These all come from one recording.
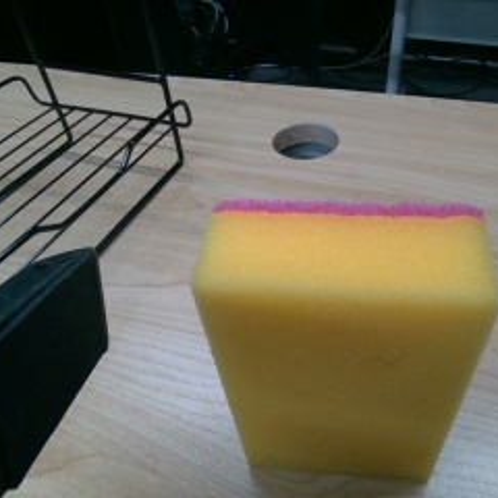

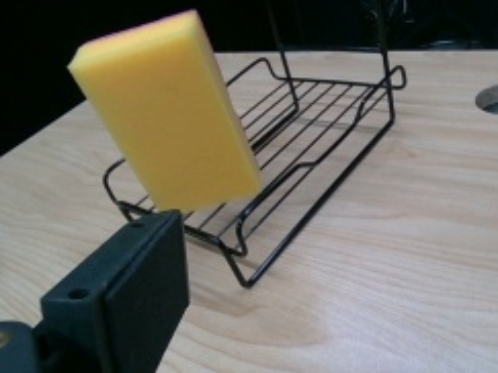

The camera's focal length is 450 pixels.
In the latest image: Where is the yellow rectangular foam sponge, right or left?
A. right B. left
B

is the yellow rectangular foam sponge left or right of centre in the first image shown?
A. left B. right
B

